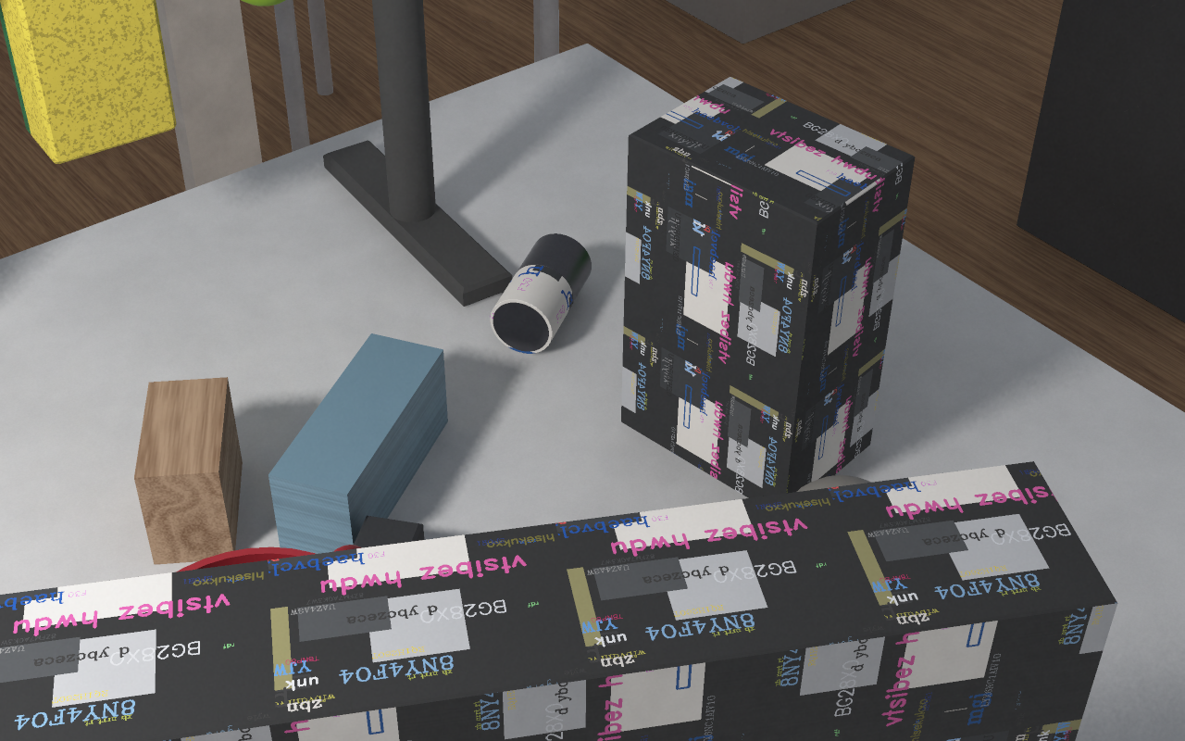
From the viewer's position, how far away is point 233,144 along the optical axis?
2113 millimetres

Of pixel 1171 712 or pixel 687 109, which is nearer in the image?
pixel 1171 712

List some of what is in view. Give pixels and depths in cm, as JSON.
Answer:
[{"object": "block", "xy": [360, 445], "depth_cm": 69.9}]

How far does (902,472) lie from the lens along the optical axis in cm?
75.3

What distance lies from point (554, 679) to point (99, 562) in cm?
36.1

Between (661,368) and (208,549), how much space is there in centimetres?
21.4

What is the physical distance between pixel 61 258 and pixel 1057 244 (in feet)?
6.234

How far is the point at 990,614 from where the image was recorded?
0.425 m

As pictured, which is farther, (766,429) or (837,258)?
(766,429)

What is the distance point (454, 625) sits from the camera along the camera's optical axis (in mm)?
420

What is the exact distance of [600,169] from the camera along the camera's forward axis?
0.953 meters

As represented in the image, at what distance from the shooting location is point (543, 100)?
101.4 centimetres

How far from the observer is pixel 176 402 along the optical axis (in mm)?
709

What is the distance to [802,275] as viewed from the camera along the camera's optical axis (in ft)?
2.123

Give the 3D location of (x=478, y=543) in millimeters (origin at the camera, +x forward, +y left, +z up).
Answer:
(443, 31, -47)

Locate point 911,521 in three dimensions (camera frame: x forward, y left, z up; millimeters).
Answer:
(451, -88, -42)

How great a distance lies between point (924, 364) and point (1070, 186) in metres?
1.722

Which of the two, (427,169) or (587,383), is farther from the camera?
(427,169)
